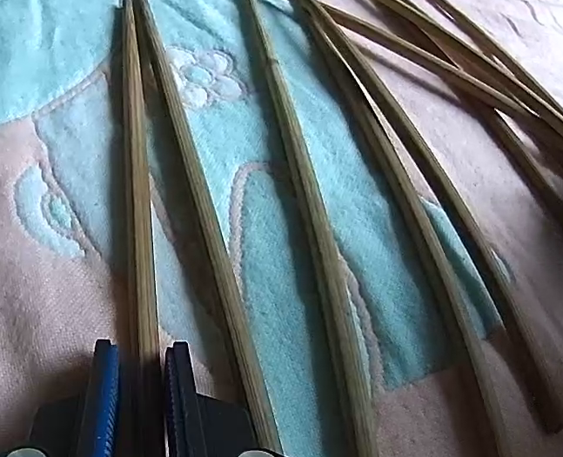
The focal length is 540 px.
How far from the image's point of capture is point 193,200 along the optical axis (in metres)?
0.16

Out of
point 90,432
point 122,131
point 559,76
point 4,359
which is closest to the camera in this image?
point 90,432

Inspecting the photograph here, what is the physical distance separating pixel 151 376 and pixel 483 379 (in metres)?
0.09

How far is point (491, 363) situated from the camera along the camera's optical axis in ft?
0.51

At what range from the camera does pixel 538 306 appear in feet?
0.57

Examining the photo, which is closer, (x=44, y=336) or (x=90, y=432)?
(x=90, y=432)

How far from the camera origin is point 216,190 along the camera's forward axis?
0.554 feet

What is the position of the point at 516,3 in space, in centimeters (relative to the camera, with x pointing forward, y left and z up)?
(35.5, -18.8, 16.4)

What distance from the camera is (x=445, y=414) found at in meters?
0.14

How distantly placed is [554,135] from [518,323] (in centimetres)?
10.8

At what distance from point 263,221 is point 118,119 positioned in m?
0.06

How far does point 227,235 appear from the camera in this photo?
0.16 m

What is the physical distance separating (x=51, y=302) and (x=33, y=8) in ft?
0.50

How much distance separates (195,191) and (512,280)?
11.4 cm

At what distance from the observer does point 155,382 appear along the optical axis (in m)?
0.12

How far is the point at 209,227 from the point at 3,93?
94mm

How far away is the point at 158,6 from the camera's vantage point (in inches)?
9.03

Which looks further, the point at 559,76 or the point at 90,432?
the point at 559,76

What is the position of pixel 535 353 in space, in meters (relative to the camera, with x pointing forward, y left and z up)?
(0.158, -0.085, -0.039)

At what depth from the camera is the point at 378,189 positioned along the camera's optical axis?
188 millimetres

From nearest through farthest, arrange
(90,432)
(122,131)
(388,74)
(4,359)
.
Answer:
(90,432)
(4,359)
(122,131)
(388,74)

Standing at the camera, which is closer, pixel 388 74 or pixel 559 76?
pixel 388 74

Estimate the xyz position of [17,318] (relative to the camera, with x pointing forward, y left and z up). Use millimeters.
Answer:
(123, 66, -23)
